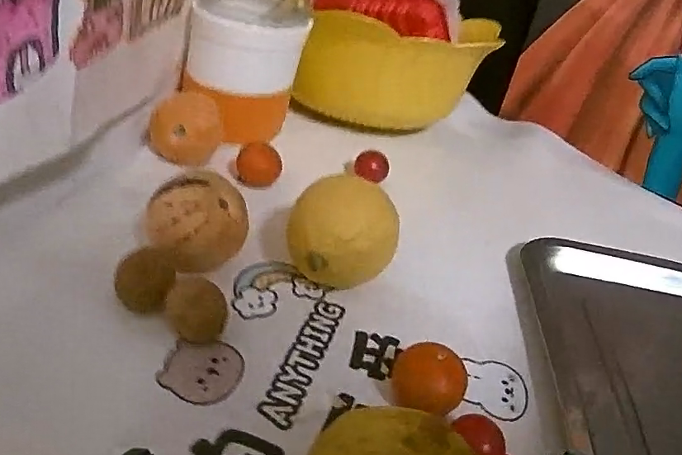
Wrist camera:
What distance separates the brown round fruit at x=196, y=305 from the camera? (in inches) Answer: Around 9.8 in.
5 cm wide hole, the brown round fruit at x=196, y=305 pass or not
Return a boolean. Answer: True
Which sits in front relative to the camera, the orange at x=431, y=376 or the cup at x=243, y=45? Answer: The orange.
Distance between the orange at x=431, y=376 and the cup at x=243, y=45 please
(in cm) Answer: Around 24.9 cm.
